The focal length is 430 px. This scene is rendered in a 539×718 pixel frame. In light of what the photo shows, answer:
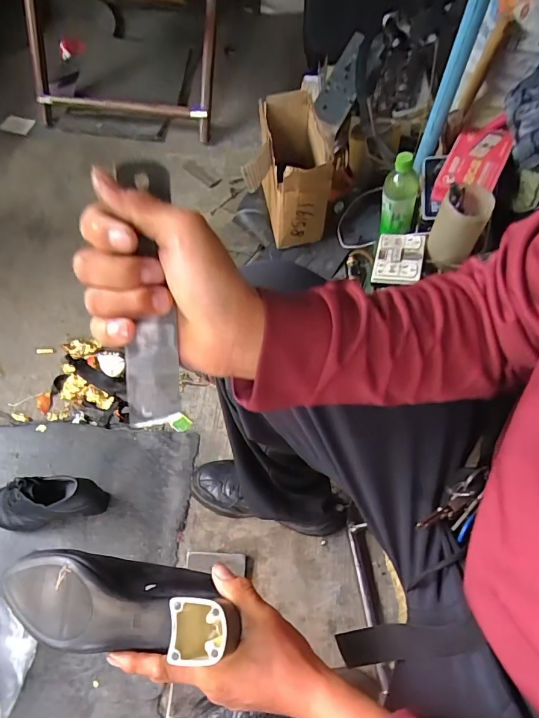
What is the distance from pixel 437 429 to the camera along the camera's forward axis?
14.85 inches

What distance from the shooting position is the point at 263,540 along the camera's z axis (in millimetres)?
693

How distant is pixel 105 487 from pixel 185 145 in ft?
2.654

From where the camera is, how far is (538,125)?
2.321 feet

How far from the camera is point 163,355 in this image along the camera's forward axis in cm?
27.6

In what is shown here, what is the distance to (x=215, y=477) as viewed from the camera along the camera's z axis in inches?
28.15

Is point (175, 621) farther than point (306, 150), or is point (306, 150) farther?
point (306, 150)

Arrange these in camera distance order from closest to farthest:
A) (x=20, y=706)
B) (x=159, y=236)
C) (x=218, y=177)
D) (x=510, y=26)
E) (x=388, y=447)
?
(x=159, y=236) < (x=388, y=447) < (x=20, y=706) < (x=510, y=26) < (x=218, y=177)

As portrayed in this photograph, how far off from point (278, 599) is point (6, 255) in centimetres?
96.6

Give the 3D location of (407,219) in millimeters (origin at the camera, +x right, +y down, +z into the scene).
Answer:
(251, -241, 866)

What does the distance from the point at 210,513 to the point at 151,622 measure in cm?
40.5

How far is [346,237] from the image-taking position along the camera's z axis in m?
0.967

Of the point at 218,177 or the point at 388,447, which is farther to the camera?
the point at 218,177

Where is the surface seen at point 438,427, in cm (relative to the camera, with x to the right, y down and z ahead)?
(14.6, 6.5, 37.7)

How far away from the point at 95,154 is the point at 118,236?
1050 millimetres

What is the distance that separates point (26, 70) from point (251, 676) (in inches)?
49.04

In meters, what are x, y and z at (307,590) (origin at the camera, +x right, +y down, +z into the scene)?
(0.062, 0.382, 0.649)

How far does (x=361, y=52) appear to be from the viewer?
0.912 metres

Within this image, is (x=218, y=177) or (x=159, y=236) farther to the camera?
(x=218, y=177)

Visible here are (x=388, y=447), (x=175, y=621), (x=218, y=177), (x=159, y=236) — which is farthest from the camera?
(x=218, y=177)

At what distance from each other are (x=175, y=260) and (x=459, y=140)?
2.284 ft

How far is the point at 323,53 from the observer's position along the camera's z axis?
0.975 m

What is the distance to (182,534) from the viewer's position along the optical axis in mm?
697
